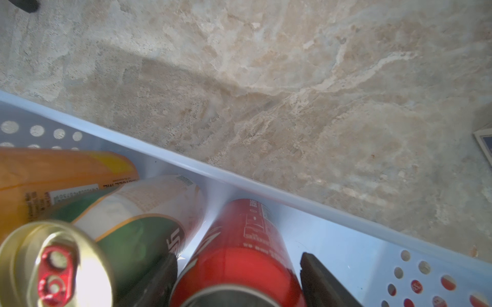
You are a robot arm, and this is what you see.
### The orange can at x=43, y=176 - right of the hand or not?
No.

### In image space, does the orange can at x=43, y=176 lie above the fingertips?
Yes.

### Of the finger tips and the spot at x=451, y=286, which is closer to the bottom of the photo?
The spot at x=451, y=286.

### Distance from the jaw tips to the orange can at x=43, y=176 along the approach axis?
Approximately 2.4 cm.

